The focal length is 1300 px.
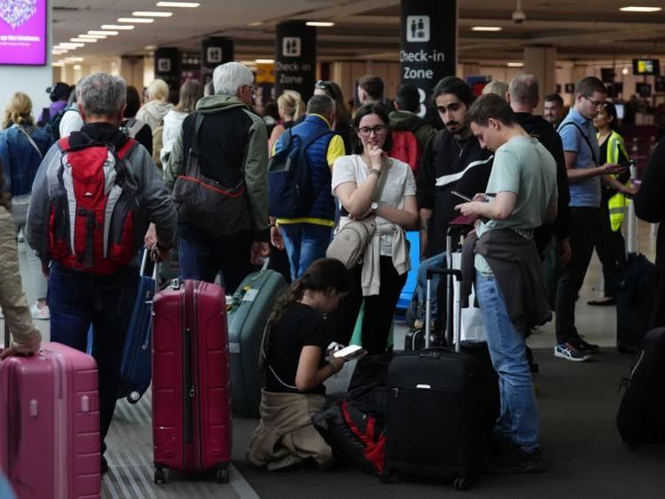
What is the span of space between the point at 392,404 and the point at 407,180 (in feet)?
5.39

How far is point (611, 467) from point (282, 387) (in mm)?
1411

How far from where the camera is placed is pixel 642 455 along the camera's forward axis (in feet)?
18.5

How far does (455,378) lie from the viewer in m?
4.92

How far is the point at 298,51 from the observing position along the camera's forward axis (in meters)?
24.8

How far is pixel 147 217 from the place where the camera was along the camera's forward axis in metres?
4.78

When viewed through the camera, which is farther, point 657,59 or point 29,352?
point 657,59

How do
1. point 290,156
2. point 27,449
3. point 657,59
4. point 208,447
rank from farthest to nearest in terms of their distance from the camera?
1. point 657,59
2. point 290,156
3. point 208,447
4. point 27,449

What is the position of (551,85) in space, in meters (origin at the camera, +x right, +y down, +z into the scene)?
(5.64, -4.21, 33.42)

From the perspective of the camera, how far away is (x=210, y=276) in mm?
6314

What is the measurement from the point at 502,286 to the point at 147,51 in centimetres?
3458

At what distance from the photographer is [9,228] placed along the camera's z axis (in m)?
3.80

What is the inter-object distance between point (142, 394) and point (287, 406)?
1.25m

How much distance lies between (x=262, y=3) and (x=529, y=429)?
1581 cm

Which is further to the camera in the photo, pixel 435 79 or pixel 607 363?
pixel 435 79

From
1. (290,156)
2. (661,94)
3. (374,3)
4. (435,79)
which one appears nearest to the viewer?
(290,156)

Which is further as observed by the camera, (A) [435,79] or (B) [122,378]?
(A) [435,79]

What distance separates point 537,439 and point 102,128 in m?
2.15

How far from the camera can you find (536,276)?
515 cm

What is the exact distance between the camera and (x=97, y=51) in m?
37.0

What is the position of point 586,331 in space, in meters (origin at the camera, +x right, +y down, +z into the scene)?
(1.77, 0.57, 9.05)

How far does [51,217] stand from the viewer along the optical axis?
15.2ft

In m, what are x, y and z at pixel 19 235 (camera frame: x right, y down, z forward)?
(-3.51, -0.15, 14.69)
